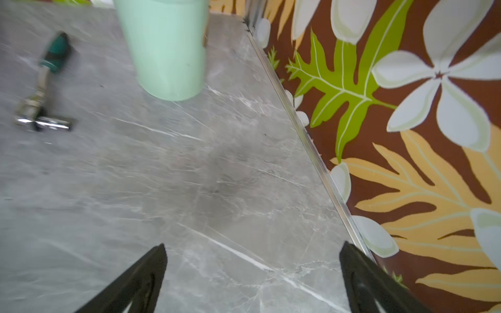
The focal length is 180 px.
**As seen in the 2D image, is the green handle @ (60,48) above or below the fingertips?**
above

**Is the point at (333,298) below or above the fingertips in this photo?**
below

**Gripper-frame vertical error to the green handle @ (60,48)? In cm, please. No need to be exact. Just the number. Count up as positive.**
10

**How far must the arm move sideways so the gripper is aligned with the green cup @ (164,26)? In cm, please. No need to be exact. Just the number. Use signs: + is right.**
-9

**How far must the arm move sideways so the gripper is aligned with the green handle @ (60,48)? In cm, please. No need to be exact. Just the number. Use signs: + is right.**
-26

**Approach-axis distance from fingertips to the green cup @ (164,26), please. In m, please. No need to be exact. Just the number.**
0.16

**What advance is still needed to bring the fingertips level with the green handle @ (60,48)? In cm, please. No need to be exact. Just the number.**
21

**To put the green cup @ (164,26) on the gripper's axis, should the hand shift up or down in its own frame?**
up

